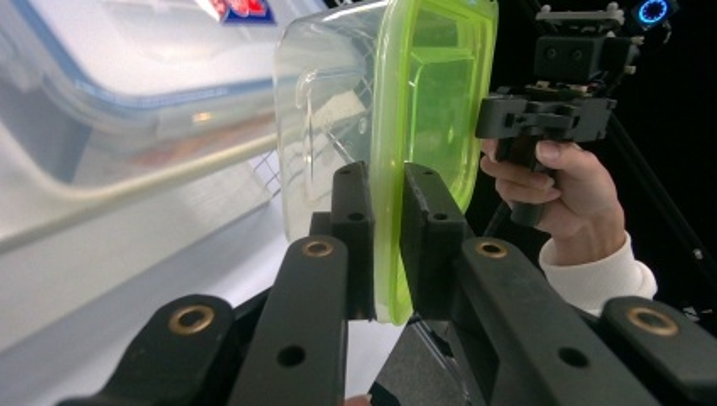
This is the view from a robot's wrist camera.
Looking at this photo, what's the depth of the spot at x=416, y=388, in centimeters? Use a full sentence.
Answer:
The spot at x=416, y=388 has a depth from the camera of 140.0 centimeters.
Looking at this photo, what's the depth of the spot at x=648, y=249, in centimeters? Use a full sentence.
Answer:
The spot at x=648, y=249 has a depth from the camera of 108.2 centimeters.
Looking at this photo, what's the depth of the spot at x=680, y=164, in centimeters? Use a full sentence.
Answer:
The spot at x=680, y=164 has a depth from the camera of 97.7 centimeters.
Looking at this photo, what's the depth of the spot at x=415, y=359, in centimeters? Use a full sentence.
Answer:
The spot at x=415, y=359 has a depth from the camera of 146.6 centimeters.
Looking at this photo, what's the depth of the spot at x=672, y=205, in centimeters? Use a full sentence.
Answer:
The spot at x=672, y=205 has a depth from the camera of 101.4 centimeters.
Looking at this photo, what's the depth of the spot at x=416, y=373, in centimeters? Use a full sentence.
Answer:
The spot at x=416, y=373 has a depth from the camera of 143.8 centimeters.
